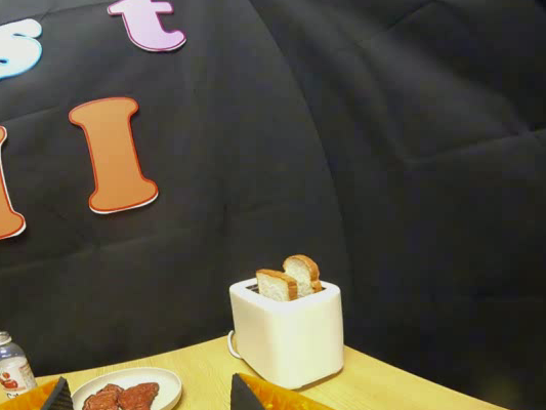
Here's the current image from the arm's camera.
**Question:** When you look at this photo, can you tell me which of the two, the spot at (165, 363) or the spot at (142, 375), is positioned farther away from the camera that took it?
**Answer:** The spot at (165, 363).

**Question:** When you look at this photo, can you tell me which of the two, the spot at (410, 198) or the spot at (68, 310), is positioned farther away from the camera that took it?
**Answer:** The spot at (410, 198).

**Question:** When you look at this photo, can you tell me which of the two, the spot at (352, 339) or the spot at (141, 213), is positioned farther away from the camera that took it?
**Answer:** The spot at (352, 339).

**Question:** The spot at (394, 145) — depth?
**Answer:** 73.9 centimeters.

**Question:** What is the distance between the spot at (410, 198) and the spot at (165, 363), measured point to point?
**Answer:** 67.5 centimeters.

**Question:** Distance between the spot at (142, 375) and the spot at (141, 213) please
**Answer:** 39.2 centimeters.

